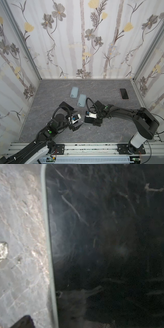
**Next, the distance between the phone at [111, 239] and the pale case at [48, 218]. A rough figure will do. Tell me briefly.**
About 4 cm, straight-line.

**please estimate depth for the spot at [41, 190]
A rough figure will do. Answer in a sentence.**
I'd estimate 11 cm.

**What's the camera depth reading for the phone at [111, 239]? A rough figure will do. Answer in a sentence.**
The depth is 9 cm.

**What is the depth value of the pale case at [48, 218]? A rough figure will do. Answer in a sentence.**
It's about 10 cm away.

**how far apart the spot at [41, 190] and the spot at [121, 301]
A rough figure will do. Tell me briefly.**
Approximately 8 cm.

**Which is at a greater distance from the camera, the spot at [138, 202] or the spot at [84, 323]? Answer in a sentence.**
That would be the spot at [84, 323].

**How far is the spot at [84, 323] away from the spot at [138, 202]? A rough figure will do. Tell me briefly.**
7 cm or so.

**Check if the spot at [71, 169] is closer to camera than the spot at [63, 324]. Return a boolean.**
true

